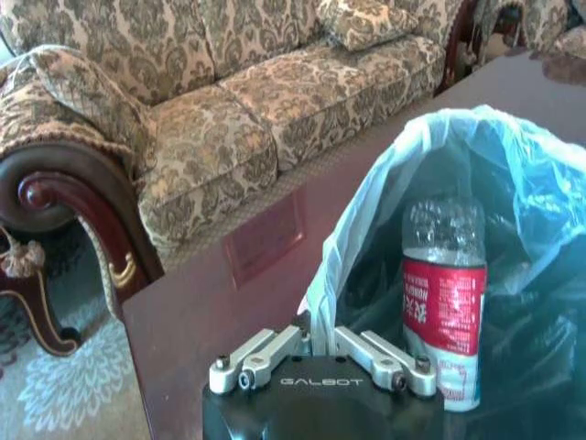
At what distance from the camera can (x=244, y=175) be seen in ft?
3.69

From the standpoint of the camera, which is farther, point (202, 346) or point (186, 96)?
point (186, 96)

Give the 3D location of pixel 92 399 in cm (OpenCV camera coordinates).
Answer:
(-72.8, 47.7, 105.5)

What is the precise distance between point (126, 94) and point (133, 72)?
0.29 meters

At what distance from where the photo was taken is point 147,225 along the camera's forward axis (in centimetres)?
101.1

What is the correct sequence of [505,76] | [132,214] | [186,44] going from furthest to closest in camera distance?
[186,44], [505,76], [132,214]

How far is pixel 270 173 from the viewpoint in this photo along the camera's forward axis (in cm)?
119.8

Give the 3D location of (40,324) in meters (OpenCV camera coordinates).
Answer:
(-0.941, 0.286, 1.087)

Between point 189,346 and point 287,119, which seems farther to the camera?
point 287,119

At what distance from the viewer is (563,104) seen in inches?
37.41

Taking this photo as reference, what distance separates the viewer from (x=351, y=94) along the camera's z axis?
129.1 centimetres

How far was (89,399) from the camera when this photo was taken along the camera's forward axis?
105.7 centimetres

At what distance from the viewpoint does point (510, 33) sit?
5.331 feet

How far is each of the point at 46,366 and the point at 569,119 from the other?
194.3cm

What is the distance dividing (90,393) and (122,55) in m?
1.03

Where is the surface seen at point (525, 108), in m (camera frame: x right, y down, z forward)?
(0.751, -0.277, 0.968)

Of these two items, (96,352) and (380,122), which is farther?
(380,122)

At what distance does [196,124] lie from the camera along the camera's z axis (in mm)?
1206

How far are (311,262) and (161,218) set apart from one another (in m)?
0.61

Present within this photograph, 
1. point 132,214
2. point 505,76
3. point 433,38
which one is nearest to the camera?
point 132,214

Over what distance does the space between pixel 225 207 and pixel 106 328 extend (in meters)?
0.65

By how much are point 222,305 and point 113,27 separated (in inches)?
45.43

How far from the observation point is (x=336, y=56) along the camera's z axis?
5.158ft
